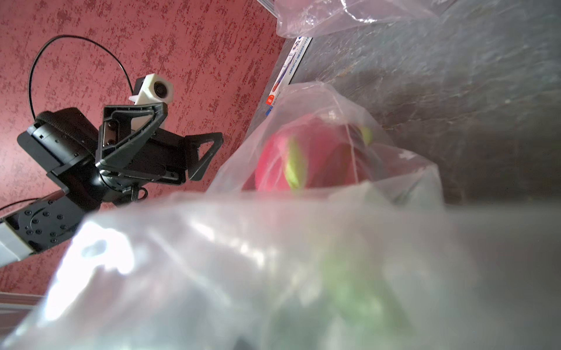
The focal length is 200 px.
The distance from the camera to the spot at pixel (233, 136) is 66 cm.
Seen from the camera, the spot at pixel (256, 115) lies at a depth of 57 cm.
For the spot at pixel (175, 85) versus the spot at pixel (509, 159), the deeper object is the spot at pixel (175, 85).
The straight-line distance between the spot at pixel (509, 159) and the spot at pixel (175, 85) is 66 cm.
